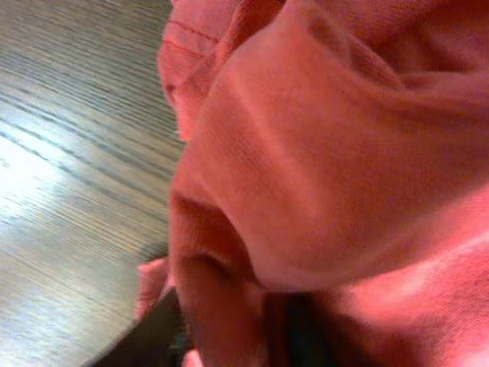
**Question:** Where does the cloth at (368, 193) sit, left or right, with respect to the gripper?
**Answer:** right

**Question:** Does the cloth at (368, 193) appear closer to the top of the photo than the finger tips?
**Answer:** yes

